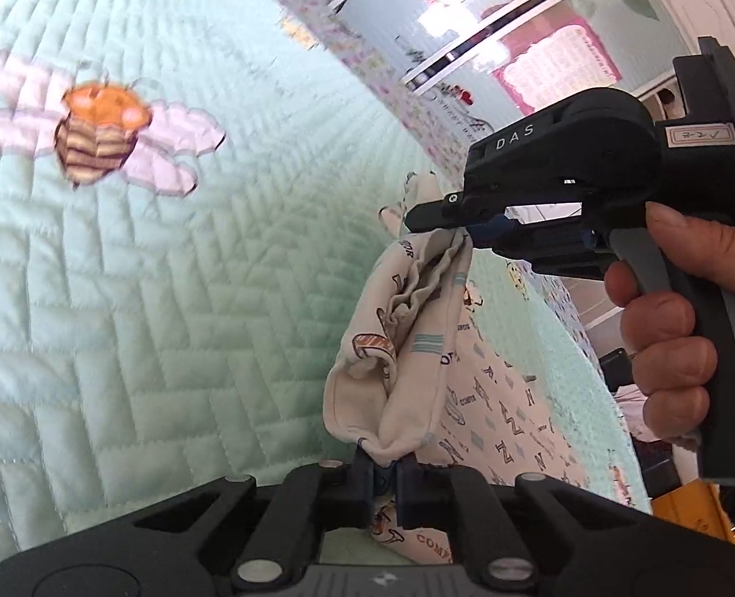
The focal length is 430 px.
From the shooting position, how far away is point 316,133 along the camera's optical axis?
372 mm

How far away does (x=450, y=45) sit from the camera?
1.957 m

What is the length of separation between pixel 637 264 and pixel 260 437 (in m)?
0.157

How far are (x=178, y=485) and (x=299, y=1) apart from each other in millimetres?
1116

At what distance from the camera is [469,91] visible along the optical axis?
2074mm

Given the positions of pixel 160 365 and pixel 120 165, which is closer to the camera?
pixel 160 365

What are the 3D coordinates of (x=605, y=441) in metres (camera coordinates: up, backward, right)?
(-0.263, -0.687, 0.454)

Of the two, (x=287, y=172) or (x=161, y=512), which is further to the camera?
(x=287, y=172)

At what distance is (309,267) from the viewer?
235 mm

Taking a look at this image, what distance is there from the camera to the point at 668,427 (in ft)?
0.378

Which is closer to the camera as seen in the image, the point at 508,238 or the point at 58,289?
the point at 58,289

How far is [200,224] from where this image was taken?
0.604 feet

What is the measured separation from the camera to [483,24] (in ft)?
6.122

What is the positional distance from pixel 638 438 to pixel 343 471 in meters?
2.113

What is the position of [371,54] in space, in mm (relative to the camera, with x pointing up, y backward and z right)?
(761, -1168, 6)

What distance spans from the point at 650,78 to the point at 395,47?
1.458 metres

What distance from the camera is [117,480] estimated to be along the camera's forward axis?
0.094m

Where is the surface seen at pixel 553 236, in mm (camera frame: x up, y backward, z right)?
(34, -204, 95)

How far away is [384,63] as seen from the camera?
125.6 centimetres

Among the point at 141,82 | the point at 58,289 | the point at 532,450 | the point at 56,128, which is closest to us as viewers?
the point at 58,289

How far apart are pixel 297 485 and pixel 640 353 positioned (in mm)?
125

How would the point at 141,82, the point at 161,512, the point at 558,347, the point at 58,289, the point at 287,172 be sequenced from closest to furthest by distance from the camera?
1. the point at 161,512
2. the point at 58,289
3. the point at 141,82
4. the point at 287,172
5. the point at 558,347

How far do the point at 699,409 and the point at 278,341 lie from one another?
167 millimetres
